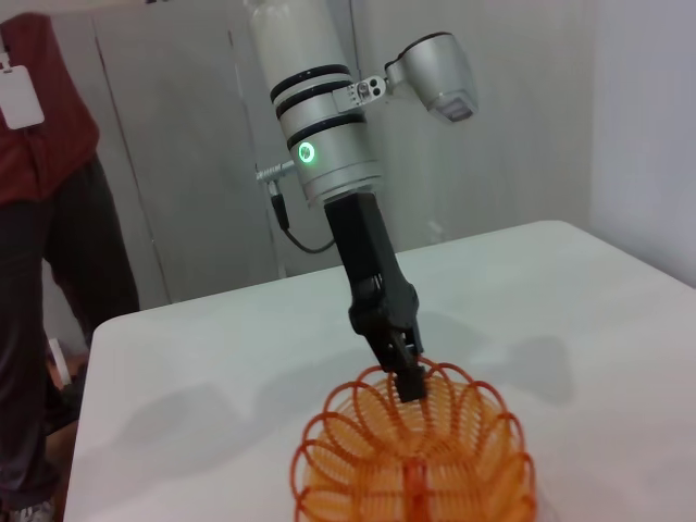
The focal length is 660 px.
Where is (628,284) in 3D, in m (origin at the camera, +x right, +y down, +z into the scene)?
(0.290, 0.023, 0.705)

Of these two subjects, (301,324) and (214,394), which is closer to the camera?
(214,394)

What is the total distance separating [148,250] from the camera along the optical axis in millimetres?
1948

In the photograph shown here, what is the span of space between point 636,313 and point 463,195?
652 millimetres

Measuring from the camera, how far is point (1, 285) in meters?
1.169

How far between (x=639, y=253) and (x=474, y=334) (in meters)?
0.262

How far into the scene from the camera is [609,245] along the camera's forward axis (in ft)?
2.623

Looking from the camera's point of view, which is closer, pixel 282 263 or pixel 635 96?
pixel 635 96

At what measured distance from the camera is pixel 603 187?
812mm

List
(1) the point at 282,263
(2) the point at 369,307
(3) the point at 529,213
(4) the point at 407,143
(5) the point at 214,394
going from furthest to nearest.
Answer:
(1) the point at 282,263
(4) the point at 407,143
(3) the point at 529,213
(5) the point at 214,394
(2) the point at 369,307

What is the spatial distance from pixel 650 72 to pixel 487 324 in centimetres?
31.3

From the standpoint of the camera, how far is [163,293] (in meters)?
2.014

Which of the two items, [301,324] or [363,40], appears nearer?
[301,324]

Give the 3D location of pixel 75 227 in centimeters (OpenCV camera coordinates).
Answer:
(-54.9, -6.9, 130.2)

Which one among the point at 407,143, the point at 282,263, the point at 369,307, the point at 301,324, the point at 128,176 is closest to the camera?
the point at 369,307

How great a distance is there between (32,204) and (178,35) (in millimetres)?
745

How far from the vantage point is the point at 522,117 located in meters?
0.974

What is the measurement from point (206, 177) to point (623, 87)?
4.524 ft

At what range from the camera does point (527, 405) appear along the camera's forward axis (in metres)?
0.536

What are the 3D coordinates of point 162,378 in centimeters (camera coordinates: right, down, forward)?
(-18.2, 11.0, 62.6)

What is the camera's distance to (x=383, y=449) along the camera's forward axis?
1.498ft

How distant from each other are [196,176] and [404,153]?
2.126 feet

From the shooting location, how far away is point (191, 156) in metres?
1.866
